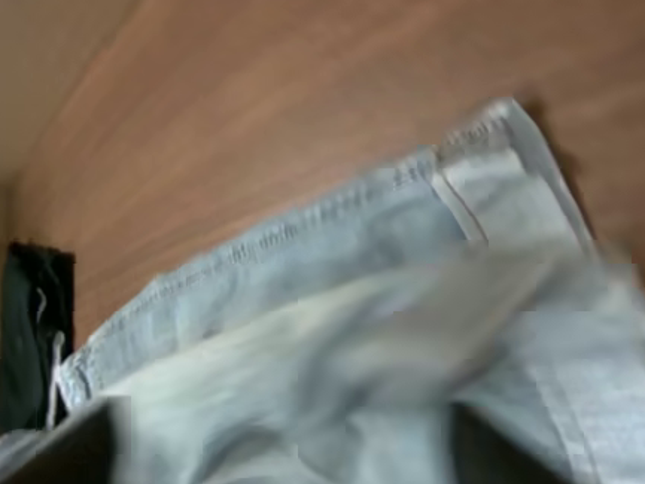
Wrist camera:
Which of these two is further from the camera: the surface at (623,379), the surface at (69,107)?
Answer: The surface at (69,107)
What depth would a depth sensor at the camera report for the surface at (539,160)? I need it in millimeters.
Answer: Roughly 170 millimeters
How far is the surface at (641,456) from where the picture was taken? I need it in millimeters.
Answer: Roughly 142 millimeters
Give me the depth of the surface at (119,277). I need it in millimeters.
Answer: Roughly 437 millimeters
Which of the surface at (170,93) and the surface at (122,201) is at the front, depth-wise?
Answer: The surface at (170,93)
Calculate the distance from the surface at (539,160) to the surface at (122,201). I need it in millimeters.
Answer: Roughly 372 millimeters
Quick check: how far is the surface at (170,93) from the surface at (69,107)? I need it in millimeters.
Answer: Roughly 278 millimeters
